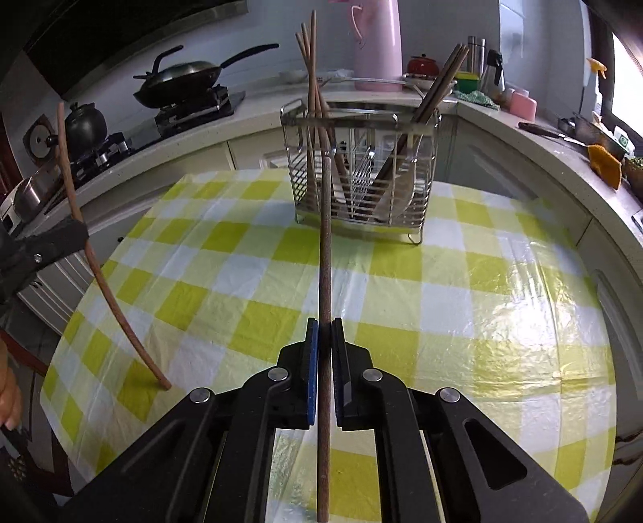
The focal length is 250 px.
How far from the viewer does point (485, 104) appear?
1.473 ft

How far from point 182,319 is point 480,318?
31.4 cm

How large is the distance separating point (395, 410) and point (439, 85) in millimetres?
276

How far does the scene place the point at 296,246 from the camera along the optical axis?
29.5 centimetres

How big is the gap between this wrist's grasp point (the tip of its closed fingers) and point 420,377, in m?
0.11

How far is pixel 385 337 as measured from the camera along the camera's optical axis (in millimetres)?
210

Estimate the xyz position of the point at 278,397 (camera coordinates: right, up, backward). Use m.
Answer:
(-0.015, -0.043, -0.072)

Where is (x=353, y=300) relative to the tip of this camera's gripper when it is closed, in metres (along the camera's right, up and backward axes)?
(0.028, 0.003, -0.109)

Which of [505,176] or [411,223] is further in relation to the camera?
[505,176]

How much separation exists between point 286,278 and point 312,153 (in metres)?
0.13

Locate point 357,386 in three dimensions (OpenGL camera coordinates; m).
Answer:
(0.012, -0.042, -0.078)

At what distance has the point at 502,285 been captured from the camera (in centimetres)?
22.8

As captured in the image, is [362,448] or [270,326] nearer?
[362,448]

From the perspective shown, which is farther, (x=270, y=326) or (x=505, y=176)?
(x=505, y=176)

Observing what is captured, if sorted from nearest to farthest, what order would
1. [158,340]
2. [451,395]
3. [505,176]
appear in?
[451,395] → [158,340] → [505,176]

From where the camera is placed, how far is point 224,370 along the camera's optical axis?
199 millimetres

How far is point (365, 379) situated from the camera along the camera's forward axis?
76mm

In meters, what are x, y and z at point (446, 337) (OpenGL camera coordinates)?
(0.113, -0.066, -0.201)

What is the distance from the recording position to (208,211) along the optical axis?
0.37m

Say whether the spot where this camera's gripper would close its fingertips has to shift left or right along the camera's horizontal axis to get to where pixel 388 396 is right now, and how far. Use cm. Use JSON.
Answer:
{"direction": "right", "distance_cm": 1.9}

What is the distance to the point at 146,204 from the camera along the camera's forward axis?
52.2 cm

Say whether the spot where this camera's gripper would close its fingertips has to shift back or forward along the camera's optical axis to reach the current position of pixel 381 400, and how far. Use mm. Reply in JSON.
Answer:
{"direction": "back", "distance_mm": 62}

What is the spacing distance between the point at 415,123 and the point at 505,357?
225mm

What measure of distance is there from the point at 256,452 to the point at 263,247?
26.8cm

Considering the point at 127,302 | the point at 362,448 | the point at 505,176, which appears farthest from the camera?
the point at 505,176

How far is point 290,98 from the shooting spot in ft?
1.68

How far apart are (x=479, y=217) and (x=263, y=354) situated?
1.094 feet
